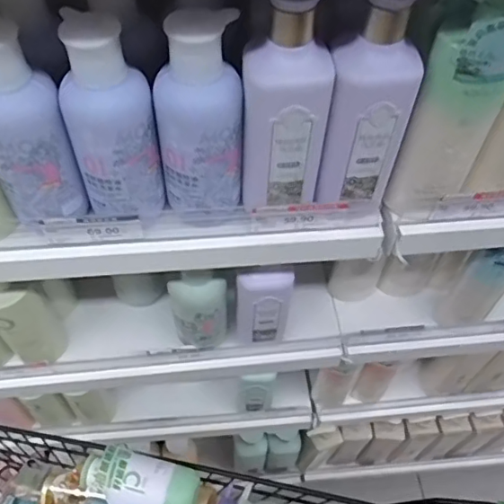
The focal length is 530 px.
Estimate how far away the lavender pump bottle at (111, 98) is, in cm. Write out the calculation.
Endpoints: (93, 12), (122, 216)
Physical span ≈ 18.8 cm
Apparent span = √((122 - 93)² + (216 - 12)²) = 206 px
Depth = focal length × physical span / apparent span = 530 × 18.8 / 206 = 48.4 cm
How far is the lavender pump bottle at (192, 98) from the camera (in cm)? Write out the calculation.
Endpoints: (198, 8), (198, 211)
Physical span ≈ 18.4 cm
Apparent span = 211 - 8 = 203 px
Depth = focal length × physical span / apparent span = 530 × 18.4 / 203 = 48.0 cm
